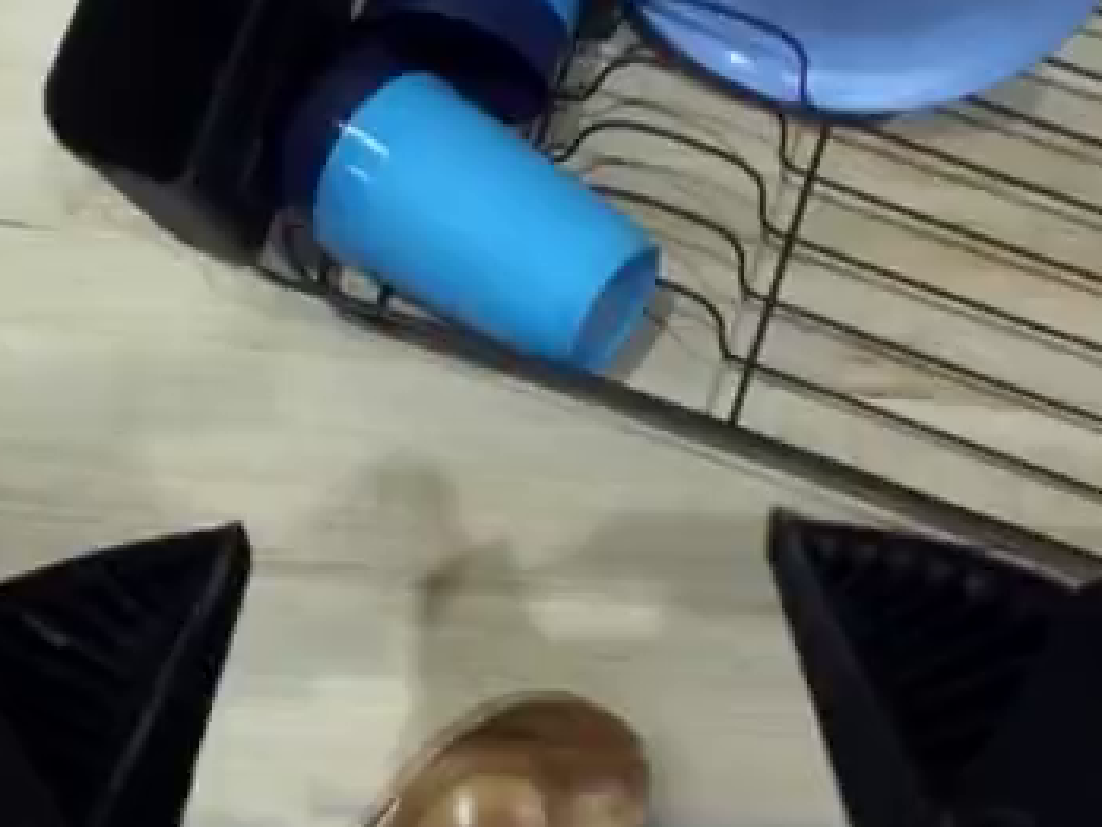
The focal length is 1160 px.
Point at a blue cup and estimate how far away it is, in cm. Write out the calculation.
Position in the image: (438, 204)
Endpoints: (301, 105), (626, 342)
Size in the image = sqrt((626 - 301)**2 + (342 - 105)**2) = 402 px
Physical size ~ 13.5 cm
Depth = focal length * physical size / size in the image = 1160 * 13.5 / 402 = 39.0 cm
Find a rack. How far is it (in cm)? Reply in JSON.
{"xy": [1024, 308], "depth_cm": 47.1}
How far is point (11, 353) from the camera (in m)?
0.47
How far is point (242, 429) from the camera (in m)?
0.47
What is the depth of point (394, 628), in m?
0.46
